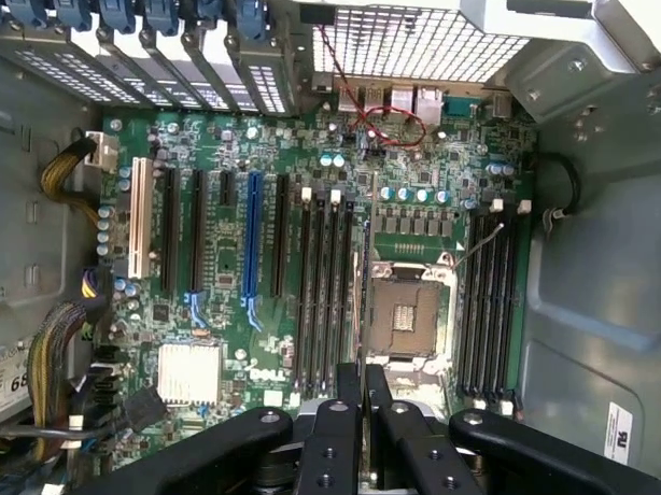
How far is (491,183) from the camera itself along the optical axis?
0.318 meters

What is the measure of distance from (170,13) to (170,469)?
0.188 m

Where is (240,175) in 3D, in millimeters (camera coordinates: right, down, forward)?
(-67, -53, 314)

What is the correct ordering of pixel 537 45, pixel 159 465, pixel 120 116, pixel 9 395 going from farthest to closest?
pixel 120 116 → pixel 9 395 → pixel 537 45 → pixel 159 465

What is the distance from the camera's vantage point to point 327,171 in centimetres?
31.5

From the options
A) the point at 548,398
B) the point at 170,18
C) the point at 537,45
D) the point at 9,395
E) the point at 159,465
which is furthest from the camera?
the point at 548,398

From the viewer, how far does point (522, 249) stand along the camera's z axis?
31.9 centimetres

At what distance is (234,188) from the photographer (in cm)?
30.8

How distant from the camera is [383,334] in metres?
0.318

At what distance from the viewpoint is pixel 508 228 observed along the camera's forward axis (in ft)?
1.036

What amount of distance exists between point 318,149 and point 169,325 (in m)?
0.173

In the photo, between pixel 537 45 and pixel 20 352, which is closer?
pixel 537 45

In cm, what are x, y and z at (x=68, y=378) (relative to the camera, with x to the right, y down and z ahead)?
(-19.2, 9.6, 30.4)

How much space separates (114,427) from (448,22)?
0.954 ft

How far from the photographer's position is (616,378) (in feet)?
0.712

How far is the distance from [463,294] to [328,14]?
0.718 ft

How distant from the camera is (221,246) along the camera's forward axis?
316 millimetres

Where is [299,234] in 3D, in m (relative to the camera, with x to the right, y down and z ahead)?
(-0.023, -0.010, 0.316)

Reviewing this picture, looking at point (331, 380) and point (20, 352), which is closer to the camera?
point (20, 352)

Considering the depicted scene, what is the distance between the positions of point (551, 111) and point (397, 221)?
4.72 inches

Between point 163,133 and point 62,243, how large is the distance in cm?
10.4

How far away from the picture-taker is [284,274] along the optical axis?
1.036ft

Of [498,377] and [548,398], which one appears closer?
[548,398]
